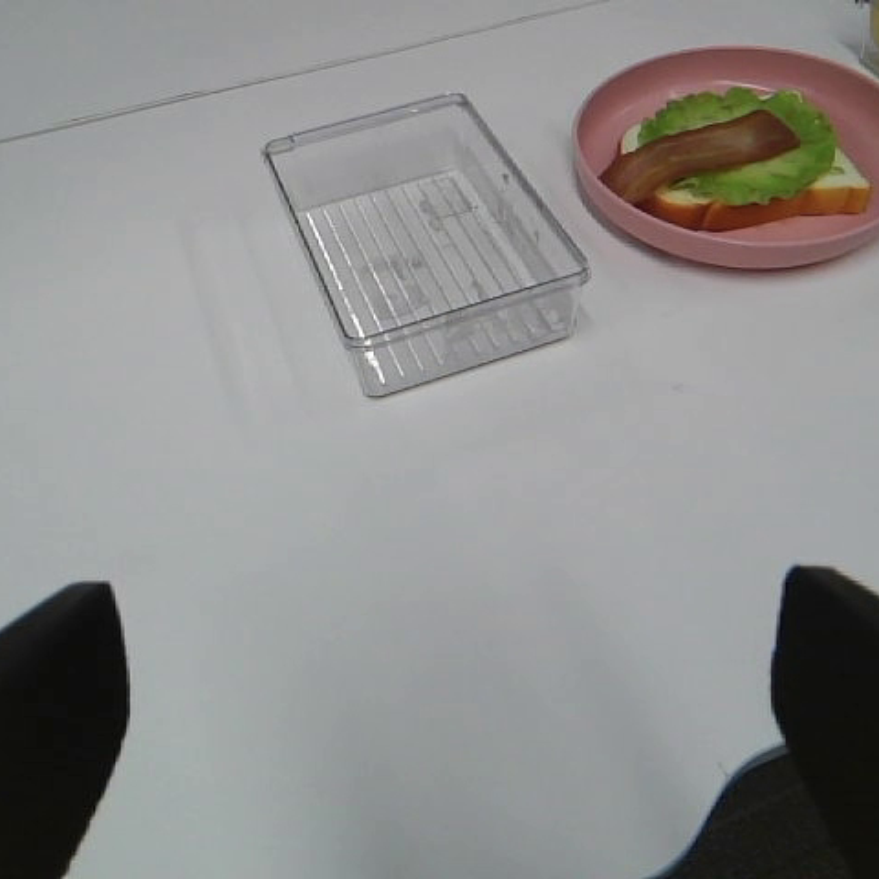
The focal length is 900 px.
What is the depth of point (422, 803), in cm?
34.1
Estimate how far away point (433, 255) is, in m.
0.549
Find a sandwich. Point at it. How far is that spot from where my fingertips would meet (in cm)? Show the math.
Where the fingertips would meet: at (444, 636), depth: about 12.1 cm
Sandwich: at (735, 160), depth: about 54.2 cm
Forward = object depth - fingertip depth = 54.2 - 12.1 = 42.1 cm
Right of the fingertips: about 17.3 cm
Down from the fingertips: about -17.4 cm
Total distance = sqrt(forward^2 + right^2 + down^2) = sqrt(42.1^2 + 17.3^2 + (-17.4)^2) = 48.7 cm
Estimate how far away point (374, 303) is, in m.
0.524
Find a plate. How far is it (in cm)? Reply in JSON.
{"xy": [878, 129], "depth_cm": 57.4}
